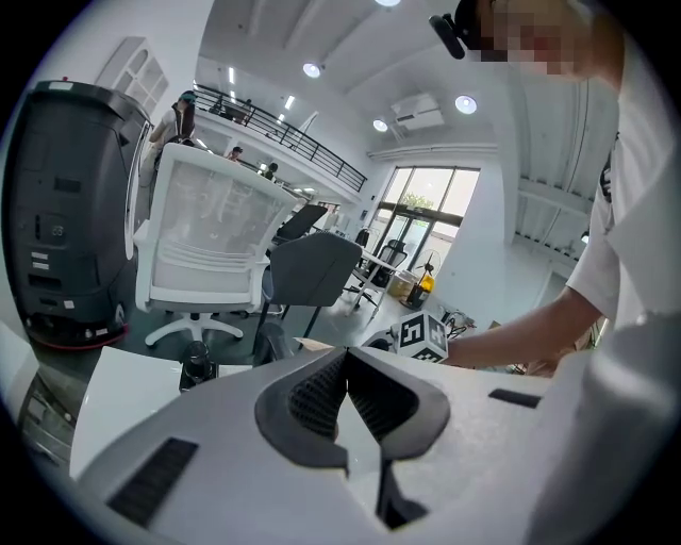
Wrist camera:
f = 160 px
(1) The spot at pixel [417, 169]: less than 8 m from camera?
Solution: yes
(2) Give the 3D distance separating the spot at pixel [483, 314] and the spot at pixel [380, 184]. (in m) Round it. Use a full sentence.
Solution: The estimated distance from the spot at pixel [380, 184] to the spot at pixel [483, 314] is 5.3 m.
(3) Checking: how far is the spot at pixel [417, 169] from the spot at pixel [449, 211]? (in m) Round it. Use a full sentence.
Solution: The vector from the spot at pixel [417, 169] to the spot at pixel [449, 211] has a length of 2.2 m.
